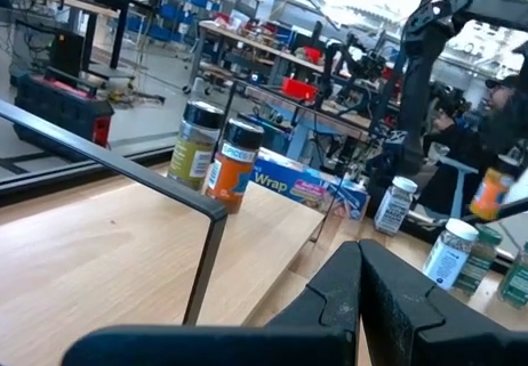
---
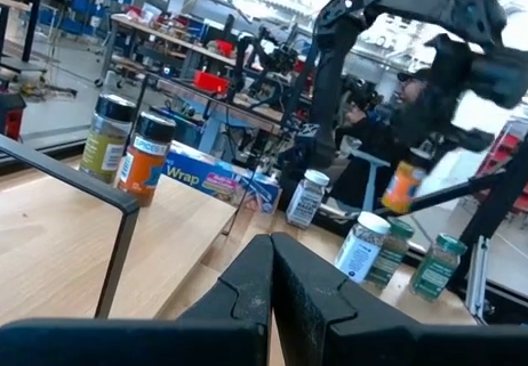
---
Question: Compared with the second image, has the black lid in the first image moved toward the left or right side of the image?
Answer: right

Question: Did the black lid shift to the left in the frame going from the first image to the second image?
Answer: yes

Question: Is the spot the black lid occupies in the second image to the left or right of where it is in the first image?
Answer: left

